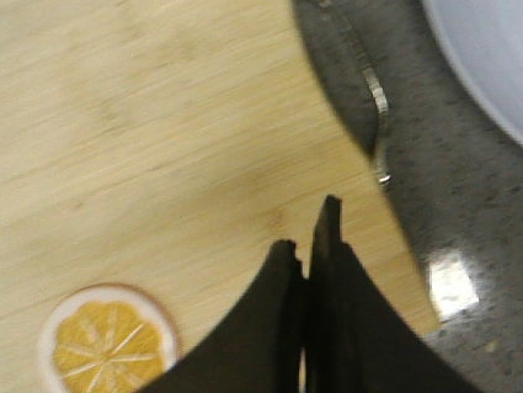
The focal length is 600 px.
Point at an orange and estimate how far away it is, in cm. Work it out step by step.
Location: (107, 339)
Endpoints: (45, 381), (159, 306)
Apparent size = sqrt((159 - 45)**2 + (381 - 306)**2) = 136 px
Physical size ~ 5.5 cm
Distance from the camera = focal length * physical size / apparent size = 600 * 5.5 / 136 = 24.3 cm
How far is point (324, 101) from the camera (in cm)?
26.3
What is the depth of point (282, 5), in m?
0.267
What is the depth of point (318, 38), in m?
0.275
